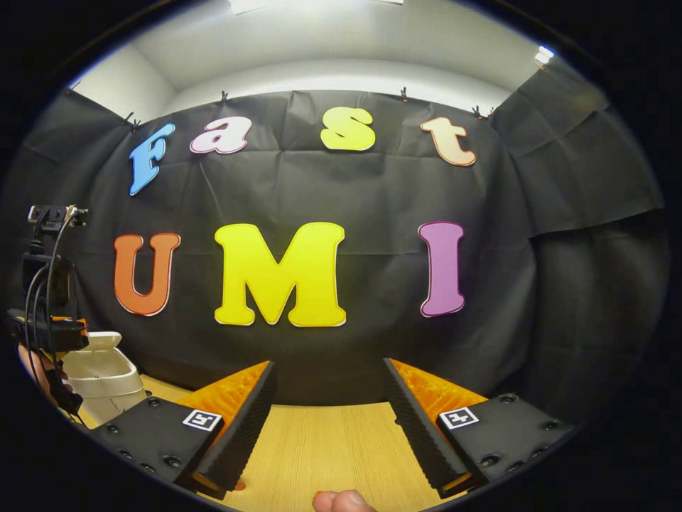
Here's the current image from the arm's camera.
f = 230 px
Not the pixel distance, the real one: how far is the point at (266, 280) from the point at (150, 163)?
It's about 75.3 cm.
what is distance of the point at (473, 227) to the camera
About 67.2 cm.
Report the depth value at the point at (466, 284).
Roughly 64.1 cm from the viewpoint.
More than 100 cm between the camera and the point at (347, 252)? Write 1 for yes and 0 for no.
0
